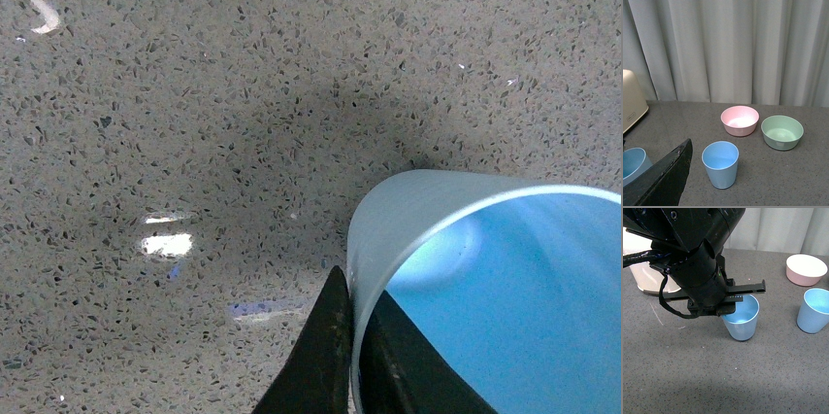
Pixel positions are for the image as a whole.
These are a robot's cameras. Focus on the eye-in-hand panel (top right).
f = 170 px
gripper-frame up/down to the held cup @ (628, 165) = down by 8.8 inches
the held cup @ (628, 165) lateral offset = left by 10.1 inches
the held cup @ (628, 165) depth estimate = 14.2 inches
